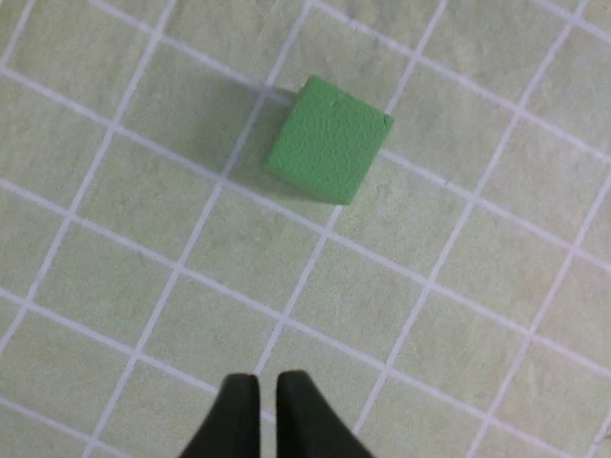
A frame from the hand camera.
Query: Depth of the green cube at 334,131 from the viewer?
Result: 22.4 centimeters
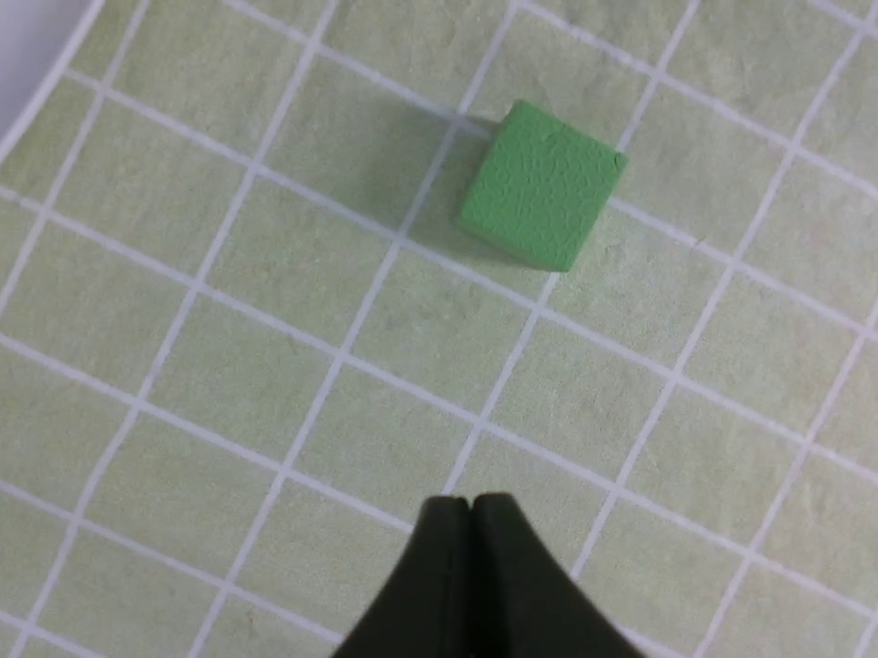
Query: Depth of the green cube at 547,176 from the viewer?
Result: 22.4 centimeters
